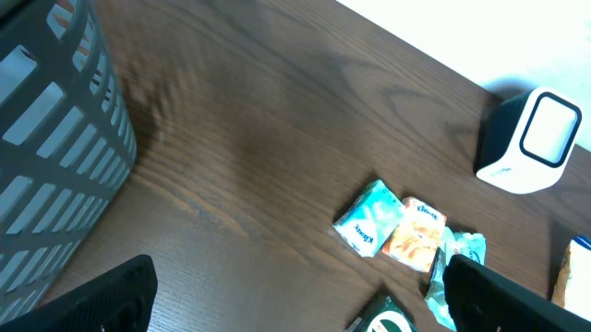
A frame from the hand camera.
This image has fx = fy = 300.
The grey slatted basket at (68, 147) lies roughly 15.2 centimeters from the fingertips.
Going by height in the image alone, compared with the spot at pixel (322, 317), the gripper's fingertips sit higher.
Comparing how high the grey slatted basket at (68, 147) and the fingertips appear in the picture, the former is higher.
